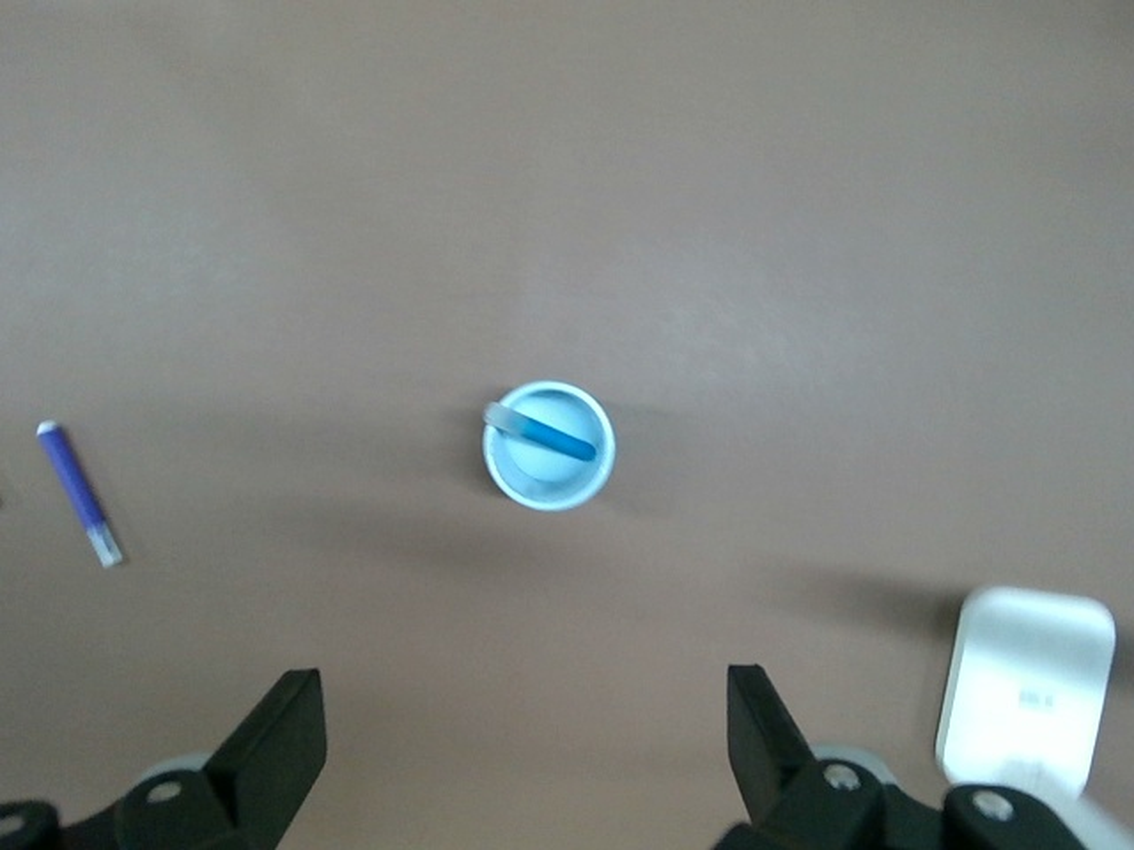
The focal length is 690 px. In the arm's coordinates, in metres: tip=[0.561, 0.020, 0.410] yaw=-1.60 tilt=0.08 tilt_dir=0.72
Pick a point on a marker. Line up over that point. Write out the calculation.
Marker: pixel (548, 434)
Where the gripper would land: (578, 482)
Error right in the image ≈ -0.023 m
Error up in the image ≈ 0.034 m
Image right, in the arm's axes = (cos(yaw), sin(yaw)) = (cos(-1.60), sin(-1.60)) = (-0.029, -1.000)
Image up, in the arm's axes = (-sin(yaw), cos(yaw)) = (1.000, -0.029)
Move = error right × image right + error up × image up = -0.023 × (-0.029, -1.000) + 0.034 × (1.000, -0.029) = (0.035, 0.022) m
Goal = tip + move = (0.561, 0.020) + (0.035, 0.022) = (0.596, 0.042) m
Length of the move = √(0.035² + 0.022²) = 0.041 m
Already lined up (within 0.02 m)? 0.041 ≥ 0.02, so no
